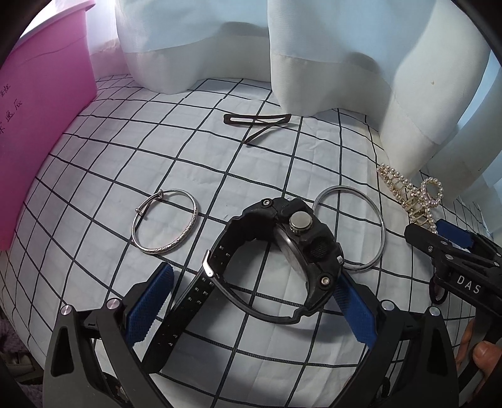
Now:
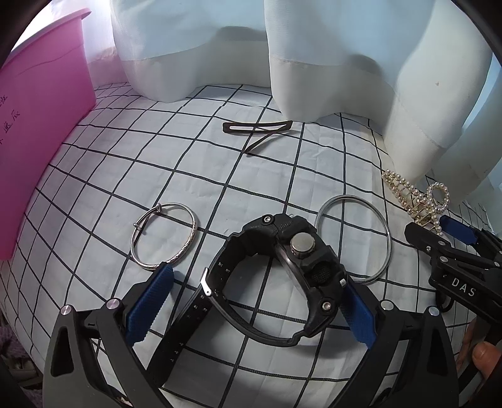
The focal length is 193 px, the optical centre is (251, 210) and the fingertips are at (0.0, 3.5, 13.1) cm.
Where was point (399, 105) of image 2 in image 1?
[395, 102]
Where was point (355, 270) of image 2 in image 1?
[350, 258]
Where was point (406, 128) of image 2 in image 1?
[402, 124]
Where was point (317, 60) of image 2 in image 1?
[317, 57]
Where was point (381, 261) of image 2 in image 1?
[375, 250]
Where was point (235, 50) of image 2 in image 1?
[237, 45]
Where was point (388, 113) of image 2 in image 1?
[384, 110]
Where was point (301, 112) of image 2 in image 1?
[300, 107]
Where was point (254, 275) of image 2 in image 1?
[253, 260]
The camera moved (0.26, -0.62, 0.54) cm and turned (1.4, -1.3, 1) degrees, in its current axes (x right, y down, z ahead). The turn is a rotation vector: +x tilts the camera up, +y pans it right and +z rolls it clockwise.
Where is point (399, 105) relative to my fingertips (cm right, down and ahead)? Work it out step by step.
Match in image 1: (395, 102)
Lens distortion: too large to triangulate
Estimated depth ≈ 13.9 cm
Right of the camera ≈ 16.0 cm
Down from the camera ≈ -11.4 cm
From the fingertips = (right, down, depth) - fingertips = (16.0, -11.4, 13.9) - (0.0, 3.5, 13.1) = (16.0, -14.9, 0.8) cm
Is that point where the fingertips would close? no
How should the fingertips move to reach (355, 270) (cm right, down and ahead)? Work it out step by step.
Match in image 1: (350, 258)
Lens distortion: too large to triangulate
Estimated depth ≈ 12.1 cm
Right of the camera ≈ 7.6 cm
Down from the camera ≈ 4.4 cm
From the fingertips = (right, down, depth) - fingertips = (7.6, 4.4, 12.1) - (0.0, 3.5, 13.1) = (7.6, 0.9, -1.0) cm
Is that point where the fingertips would close? no
